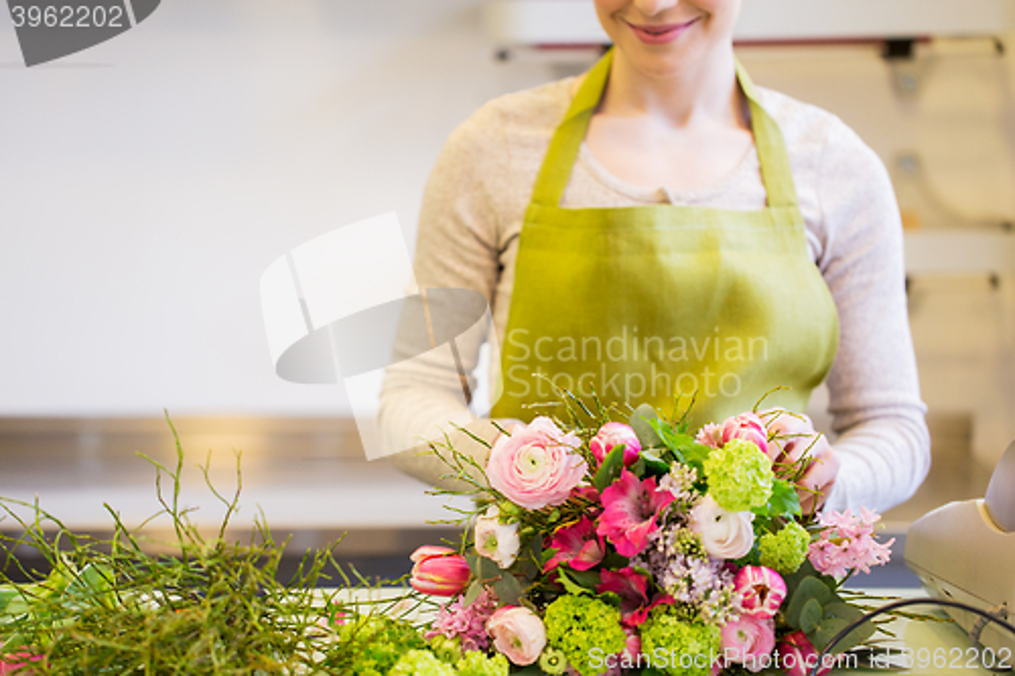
The green apron at (666,293) sits 4 ft from the camera.
